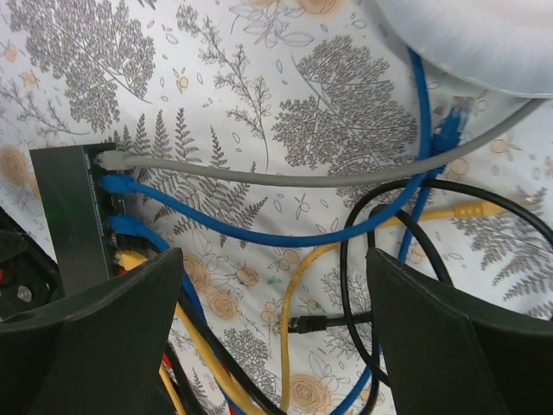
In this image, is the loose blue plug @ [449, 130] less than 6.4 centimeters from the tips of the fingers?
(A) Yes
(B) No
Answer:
B
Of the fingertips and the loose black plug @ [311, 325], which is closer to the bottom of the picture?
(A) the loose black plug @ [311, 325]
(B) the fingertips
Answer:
A
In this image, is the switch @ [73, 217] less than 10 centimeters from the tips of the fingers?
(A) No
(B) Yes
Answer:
A
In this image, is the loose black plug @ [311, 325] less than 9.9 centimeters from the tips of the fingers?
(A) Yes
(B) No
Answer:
B
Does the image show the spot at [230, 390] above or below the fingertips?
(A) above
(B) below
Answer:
B
